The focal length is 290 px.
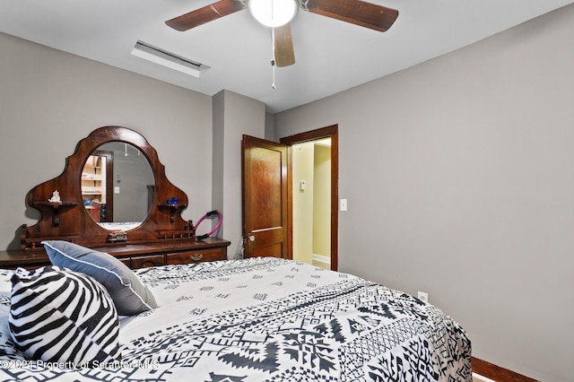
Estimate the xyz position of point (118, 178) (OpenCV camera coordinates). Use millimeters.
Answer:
(-1619, -117, 2771)

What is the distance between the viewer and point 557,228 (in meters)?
1.87

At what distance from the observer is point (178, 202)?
3084 millimetres

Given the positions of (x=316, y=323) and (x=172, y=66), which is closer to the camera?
(x=316, y=323)

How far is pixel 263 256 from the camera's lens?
3463 millimetres

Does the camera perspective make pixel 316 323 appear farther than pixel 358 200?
No

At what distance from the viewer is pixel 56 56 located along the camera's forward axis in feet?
7.90

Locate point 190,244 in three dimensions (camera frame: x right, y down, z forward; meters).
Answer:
(-0.93, 0.51, 2.78)

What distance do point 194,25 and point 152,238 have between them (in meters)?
2.03

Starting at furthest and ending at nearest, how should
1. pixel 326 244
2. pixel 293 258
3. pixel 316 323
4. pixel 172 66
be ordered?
pixel 326 244, pixel 293 258, pixel 172 66, pixel 316 323

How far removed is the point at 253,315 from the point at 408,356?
1.94 ft

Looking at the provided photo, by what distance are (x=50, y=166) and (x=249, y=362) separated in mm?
2541

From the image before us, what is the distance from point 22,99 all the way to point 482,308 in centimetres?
392

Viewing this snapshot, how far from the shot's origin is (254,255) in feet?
11.0

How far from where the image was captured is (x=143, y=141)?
287cm

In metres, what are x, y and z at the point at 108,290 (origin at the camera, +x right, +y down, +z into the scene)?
(-0.67, 0.38, 1.08)

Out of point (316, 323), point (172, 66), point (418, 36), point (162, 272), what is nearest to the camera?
point (316, 323)

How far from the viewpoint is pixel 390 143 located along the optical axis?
2789 millimetres

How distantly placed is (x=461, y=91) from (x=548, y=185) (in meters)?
0.94

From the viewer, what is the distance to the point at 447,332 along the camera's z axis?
4.08ft

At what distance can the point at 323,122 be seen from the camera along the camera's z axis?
342 cm

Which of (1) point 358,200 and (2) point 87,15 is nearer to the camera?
(2) point 87,15

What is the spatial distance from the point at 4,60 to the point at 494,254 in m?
3.97
